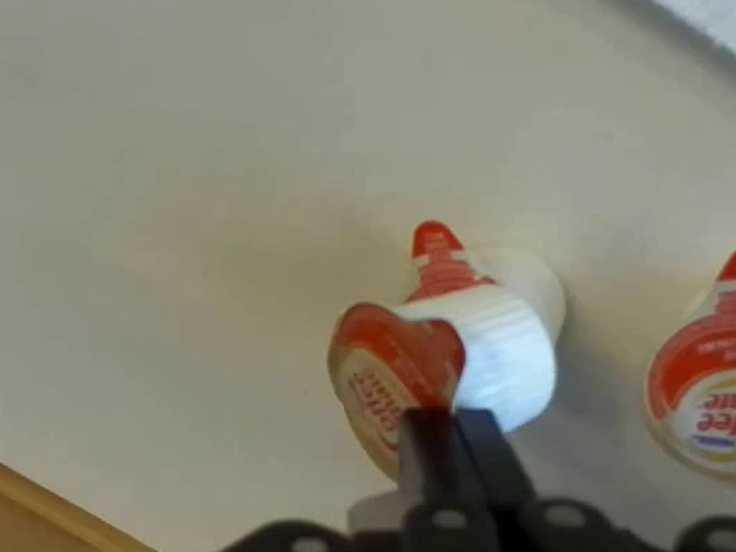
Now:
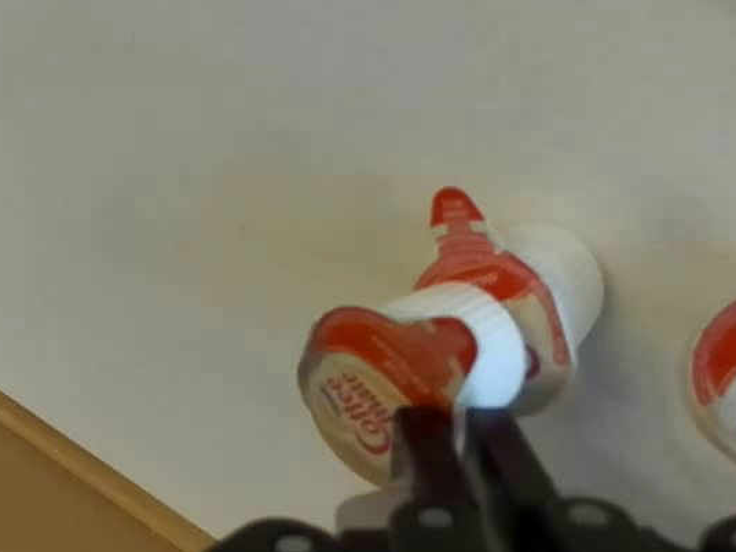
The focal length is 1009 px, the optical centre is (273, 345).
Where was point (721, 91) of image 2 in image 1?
[656, 140]
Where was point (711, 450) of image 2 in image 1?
[666, 457]
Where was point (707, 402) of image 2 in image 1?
[662, 416]
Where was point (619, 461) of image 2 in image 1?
[574, 469]
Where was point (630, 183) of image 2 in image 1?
[577, 221]
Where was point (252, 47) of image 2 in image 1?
[213, 102]
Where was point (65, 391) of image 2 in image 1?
[23, 432]
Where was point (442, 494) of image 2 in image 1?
on the gripper
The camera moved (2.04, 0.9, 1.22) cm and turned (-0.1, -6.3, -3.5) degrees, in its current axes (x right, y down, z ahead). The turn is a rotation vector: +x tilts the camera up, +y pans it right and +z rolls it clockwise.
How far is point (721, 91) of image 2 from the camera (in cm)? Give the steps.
In image 1: (656, 140)
Lens distortion: small
Without the rotation = (656, 140) rotated by (0.1, 6.3, 3.5) degrees = (802, 156)
Disparity in x = 802 - 721 = 81 px
Pixels from centre = 802 - 273 = 529 px
Depth = (focal length * move right - pixels from centre * move ahead) / disparity = (1009 * 2.04 - 529 * 1.22) / 81 = (2058.36 - 645.38) / 81 = 1412.98 / 81 = 17.4 cm
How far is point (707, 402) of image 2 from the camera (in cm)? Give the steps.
In image 1: (662, 416)
Lens distortion: small
Without the rotation = (662, 416) rotated by (0.1, 6.3, 3.5) degrees = (790, 446)
Disparity in x = 790 - 707 = 83 px
Pixels from centre = 790 - 273 = 517 px
Depth = (focal length * move right - pixels from centre * move ahead) / disparity = (1009 * 2.04 - 517 * 1.22) / 83 = (2058.36 - 630.74) / 83 = 1427.62 / 83 = 17.2 cm
